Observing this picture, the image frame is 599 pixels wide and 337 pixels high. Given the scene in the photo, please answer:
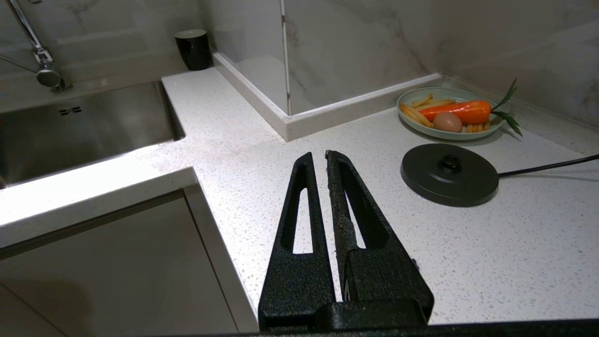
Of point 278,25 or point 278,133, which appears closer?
point 278,25

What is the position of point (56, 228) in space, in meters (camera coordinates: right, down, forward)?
(-0.378, 0.089, 0.466)

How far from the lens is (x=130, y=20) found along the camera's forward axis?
2.740 feet

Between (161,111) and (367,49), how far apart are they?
65.0cm

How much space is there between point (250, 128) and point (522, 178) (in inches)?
18.74

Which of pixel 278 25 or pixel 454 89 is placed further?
pixel 454 89

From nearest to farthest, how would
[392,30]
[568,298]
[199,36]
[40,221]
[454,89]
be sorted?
1. [568,298]
2. [40,221]
3. [392,30]
4. [454,89]
5. [199,36]

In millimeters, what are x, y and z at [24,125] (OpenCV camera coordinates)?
(-710, -119, 771)

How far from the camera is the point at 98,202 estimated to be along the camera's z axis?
1.554 feet

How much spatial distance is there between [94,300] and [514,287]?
2.303 ft

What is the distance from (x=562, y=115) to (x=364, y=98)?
348 millimetres

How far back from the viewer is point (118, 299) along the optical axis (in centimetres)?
61.8

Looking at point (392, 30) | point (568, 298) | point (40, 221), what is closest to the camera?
point (568, 298)

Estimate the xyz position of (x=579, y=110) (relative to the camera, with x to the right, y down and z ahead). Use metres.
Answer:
(0.477, -0.104, 0.508)

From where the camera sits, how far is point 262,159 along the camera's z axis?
1.711 ft

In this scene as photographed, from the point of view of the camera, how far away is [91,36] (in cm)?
81.5

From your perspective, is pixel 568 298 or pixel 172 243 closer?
pixel 568 298

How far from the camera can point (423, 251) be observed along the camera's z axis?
1.190 feet

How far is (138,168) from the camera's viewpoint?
51.6 cm

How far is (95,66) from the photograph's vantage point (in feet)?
2.79

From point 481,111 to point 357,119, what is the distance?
0.22 m

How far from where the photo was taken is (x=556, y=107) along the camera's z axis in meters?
0.53

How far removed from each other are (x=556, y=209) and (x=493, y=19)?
372 mm
